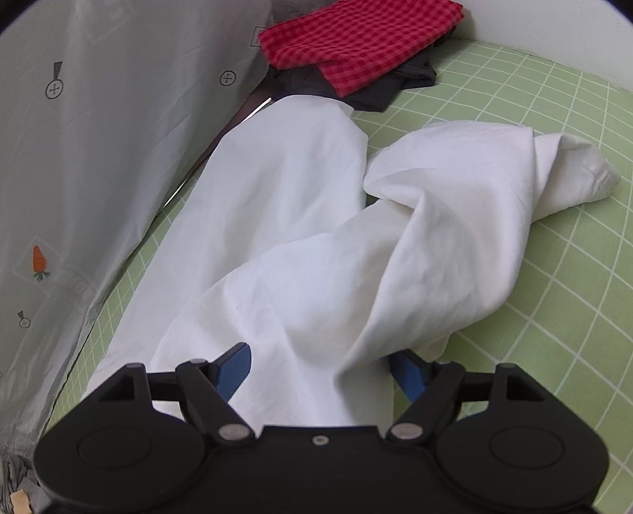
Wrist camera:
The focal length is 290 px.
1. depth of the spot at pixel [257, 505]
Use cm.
3.6 centimetres
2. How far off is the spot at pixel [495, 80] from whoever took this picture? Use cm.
26.1 centimetres
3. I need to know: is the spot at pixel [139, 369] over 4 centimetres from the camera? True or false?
True
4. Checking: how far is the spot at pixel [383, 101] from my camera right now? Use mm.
307 millimetres
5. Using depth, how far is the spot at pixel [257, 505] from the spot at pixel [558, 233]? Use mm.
241 millimetres
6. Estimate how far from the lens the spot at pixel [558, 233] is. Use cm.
16.9 centimetres
